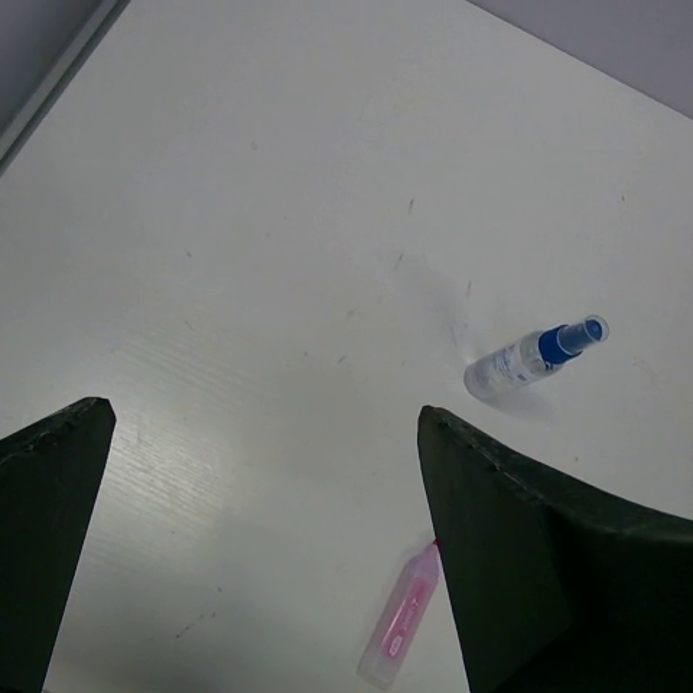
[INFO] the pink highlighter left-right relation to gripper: right
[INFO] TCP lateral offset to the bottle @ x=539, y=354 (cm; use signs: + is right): 16.9
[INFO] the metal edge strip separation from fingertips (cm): 41.1
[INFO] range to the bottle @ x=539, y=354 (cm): 36.4
